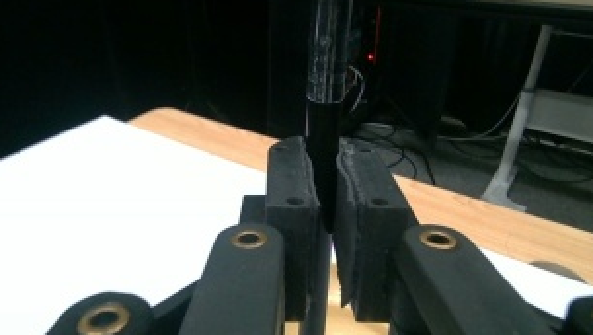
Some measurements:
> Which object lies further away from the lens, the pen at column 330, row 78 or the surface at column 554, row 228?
The surface at column 554, row 228.
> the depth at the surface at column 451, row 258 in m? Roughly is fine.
0.07 m.
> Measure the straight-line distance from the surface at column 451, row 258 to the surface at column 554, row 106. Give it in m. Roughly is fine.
1.60 m.
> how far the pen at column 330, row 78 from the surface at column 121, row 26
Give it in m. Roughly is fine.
1.38 m.
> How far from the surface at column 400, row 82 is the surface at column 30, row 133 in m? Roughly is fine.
1.38 m.
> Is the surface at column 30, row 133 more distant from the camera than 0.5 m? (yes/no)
Yes.
